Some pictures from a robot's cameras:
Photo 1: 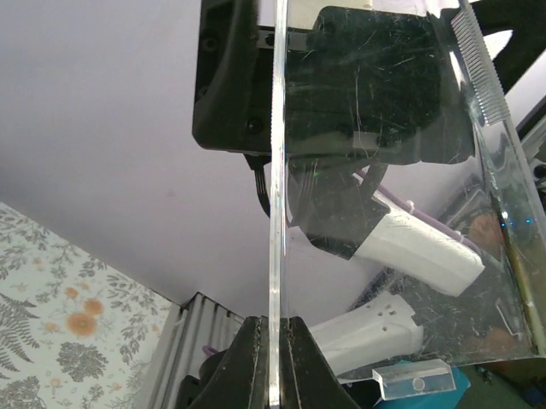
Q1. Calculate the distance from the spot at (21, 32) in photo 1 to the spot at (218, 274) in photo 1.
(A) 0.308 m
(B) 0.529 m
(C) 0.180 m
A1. (B) 0.529 m

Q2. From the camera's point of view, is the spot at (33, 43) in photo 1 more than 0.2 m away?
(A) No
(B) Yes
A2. (B) Yes

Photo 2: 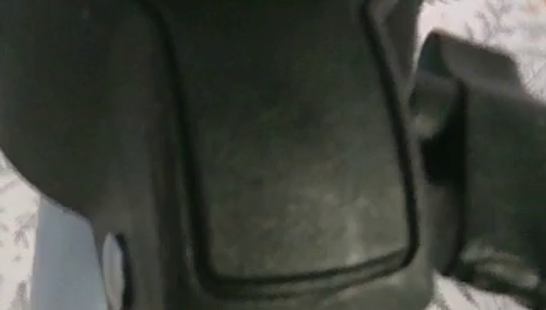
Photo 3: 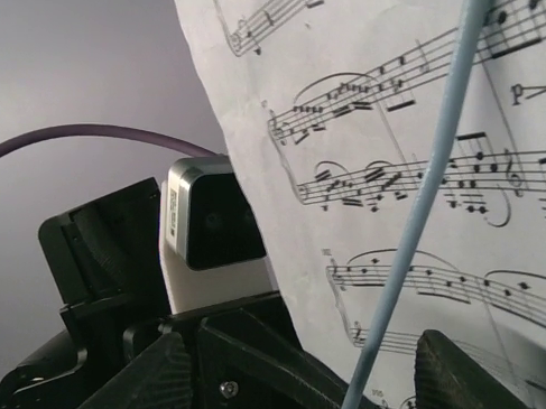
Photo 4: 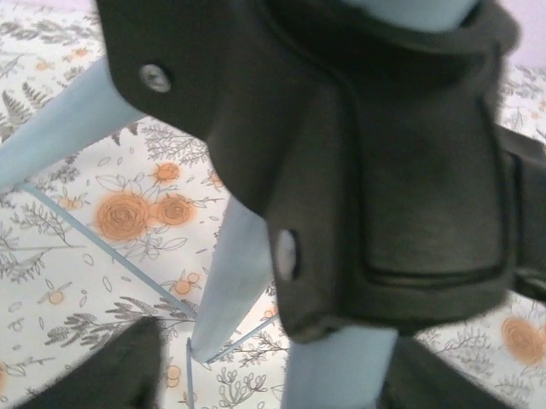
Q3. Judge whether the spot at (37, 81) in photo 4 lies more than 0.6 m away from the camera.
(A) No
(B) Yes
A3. (A) No

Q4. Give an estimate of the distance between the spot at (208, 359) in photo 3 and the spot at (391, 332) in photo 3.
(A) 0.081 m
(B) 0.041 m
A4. (A) 0.081 m

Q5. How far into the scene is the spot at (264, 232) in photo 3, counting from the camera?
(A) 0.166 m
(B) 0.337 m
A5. (A) 0.166 m

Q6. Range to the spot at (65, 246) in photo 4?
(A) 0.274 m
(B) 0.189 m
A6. (A) 0.274 m

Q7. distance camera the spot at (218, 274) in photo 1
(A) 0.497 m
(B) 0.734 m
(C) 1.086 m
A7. (B) 0.734 m

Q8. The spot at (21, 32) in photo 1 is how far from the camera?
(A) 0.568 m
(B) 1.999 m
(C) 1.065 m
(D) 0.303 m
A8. (A) 0.568 m

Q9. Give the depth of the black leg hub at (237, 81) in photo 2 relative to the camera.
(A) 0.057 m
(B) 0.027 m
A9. (A) 0.057 m

